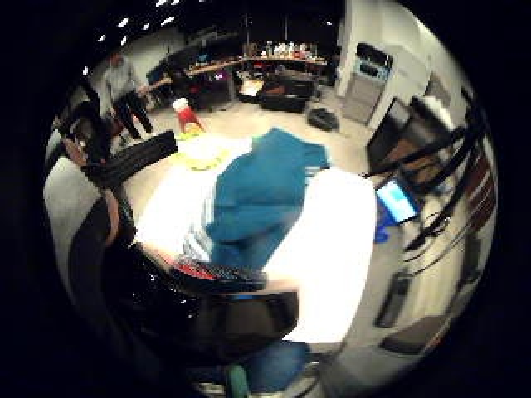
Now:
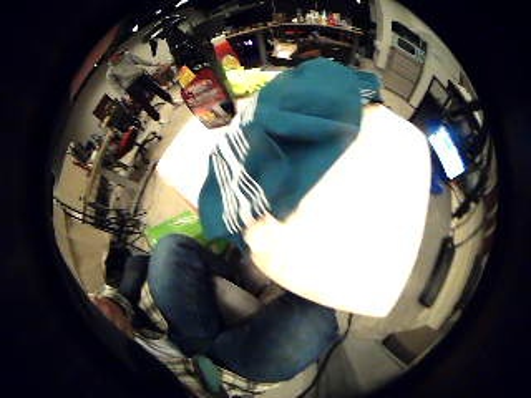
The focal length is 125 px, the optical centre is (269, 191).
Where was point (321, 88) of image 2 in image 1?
[268, 177]
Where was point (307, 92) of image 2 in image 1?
[256, 183]
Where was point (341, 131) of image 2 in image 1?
[282, 220]
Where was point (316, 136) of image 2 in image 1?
[261, 231]
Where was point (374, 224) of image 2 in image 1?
[313, 285]
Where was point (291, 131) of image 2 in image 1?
[240, 236]
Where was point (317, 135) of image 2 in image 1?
[262, 230]
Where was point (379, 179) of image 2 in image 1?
[317, 250]
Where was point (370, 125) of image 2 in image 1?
[315, 196]
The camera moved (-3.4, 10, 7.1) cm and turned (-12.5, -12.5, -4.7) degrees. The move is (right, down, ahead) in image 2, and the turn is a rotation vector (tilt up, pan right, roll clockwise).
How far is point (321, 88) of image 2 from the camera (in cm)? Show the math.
Same point in image 1: (268, 177)
Lens distortion: too large to triangulate
Depth by eye ≈ 17.0 cm
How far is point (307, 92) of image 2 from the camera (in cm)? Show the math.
Same point in image 1: (256, 183)
Lens distortion: too large to triangulate
Depth by eye ≈ 17.4 cm
